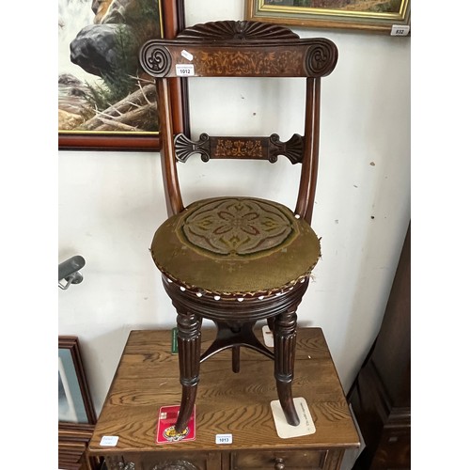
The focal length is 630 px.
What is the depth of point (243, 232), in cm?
121.8
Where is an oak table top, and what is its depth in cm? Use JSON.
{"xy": [220, 399], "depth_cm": 143.2}
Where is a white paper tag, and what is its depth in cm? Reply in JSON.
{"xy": [289, 429], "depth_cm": 135.3}
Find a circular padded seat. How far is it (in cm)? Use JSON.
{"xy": [235, 246], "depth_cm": 118.4}
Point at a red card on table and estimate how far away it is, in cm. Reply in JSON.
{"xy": [169, 426], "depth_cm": 136.8}
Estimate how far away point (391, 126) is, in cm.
142.3
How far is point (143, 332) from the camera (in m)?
1.64
